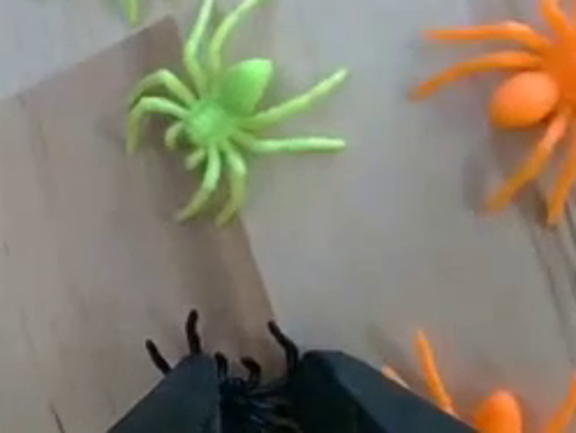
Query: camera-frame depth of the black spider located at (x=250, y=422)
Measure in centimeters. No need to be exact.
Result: About 11 centimeters from the camera.
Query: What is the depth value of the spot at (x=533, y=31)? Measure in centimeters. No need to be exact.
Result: 10 centimeters, roughly.
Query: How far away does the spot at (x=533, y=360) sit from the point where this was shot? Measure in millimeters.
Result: 100 millimeters from the camera.
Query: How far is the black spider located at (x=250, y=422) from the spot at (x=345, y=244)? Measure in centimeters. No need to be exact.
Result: Somewhere around 3 centimeters.
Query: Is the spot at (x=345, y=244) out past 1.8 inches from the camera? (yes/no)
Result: yes
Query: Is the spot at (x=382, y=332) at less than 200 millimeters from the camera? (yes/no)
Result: yes
